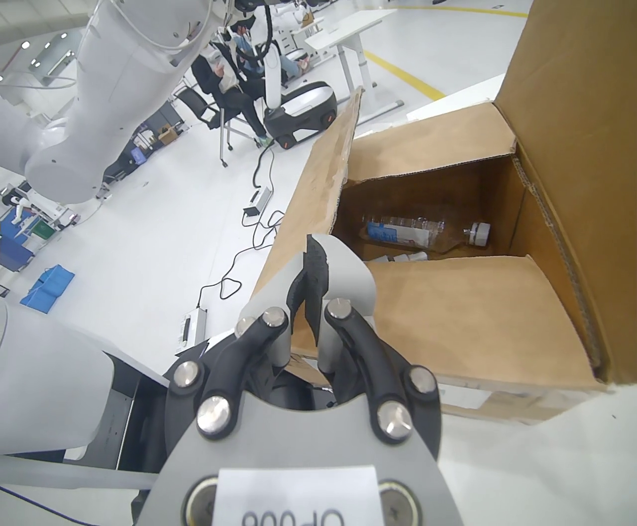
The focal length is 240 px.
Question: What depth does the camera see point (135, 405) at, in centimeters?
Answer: roughly 59.6 centimeters

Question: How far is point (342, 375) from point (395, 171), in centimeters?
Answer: roughly 22.6 centimeters

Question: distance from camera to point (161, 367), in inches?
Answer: roughly 53.3 inches

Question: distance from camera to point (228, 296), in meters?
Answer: roughly 1.455 meters

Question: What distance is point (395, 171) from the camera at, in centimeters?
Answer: roughly 24.7 centimeters

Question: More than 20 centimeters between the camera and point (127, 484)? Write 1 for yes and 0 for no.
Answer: 1

